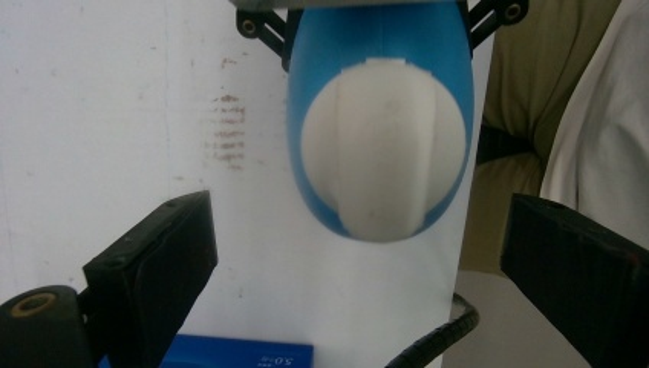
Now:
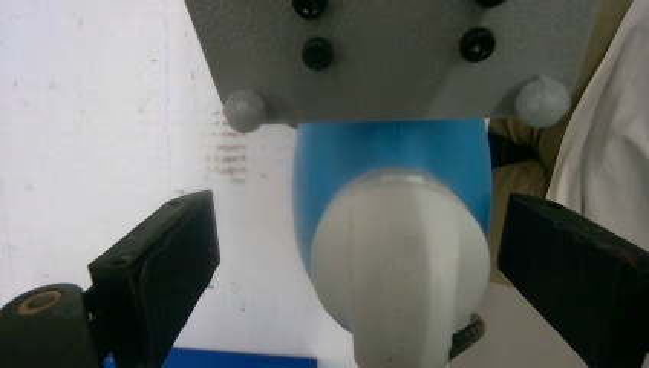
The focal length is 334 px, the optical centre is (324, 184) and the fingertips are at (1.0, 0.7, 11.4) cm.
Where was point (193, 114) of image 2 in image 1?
[192, 101]
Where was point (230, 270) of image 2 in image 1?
[227, 255]
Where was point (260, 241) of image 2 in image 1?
[258, 227]
